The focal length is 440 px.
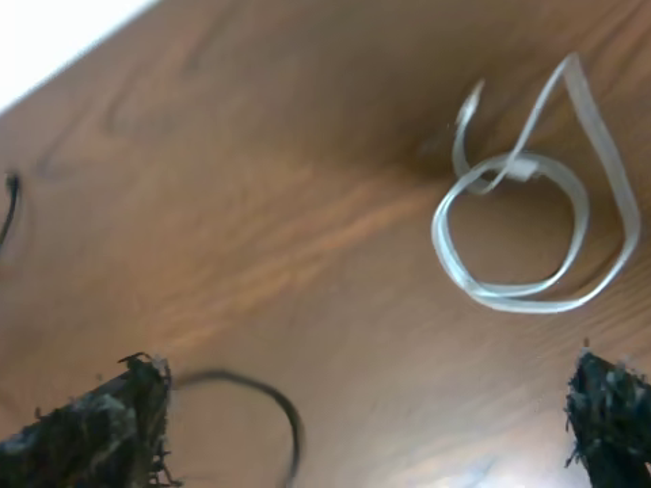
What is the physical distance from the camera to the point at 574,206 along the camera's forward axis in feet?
1.003

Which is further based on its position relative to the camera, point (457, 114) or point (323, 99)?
point (323, 99)

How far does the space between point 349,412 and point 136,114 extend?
35.4 cm

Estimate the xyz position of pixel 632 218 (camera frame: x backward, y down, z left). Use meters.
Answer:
(-0.292, -0.018, -0.216)

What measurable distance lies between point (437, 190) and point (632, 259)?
0.476 ft

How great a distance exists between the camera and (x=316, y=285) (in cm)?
36.0

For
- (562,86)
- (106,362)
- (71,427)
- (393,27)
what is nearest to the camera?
(71,427)

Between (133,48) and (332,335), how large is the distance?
1.212ft

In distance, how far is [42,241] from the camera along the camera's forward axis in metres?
0.463

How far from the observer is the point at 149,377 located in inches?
3.80

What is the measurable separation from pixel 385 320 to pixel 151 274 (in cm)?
22.1

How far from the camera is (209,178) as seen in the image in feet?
1.355

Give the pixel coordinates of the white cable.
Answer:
[513, 171]

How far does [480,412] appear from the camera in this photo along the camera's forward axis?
0.302 metres

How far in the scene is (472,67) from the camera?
350 mm

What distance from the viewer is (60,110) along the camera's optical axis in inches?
19.34

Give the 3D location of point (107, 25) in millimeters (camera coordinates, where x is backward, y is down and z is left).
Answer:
(-483, -234, 231)

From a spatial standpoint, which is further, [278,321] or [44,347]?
[44,347]
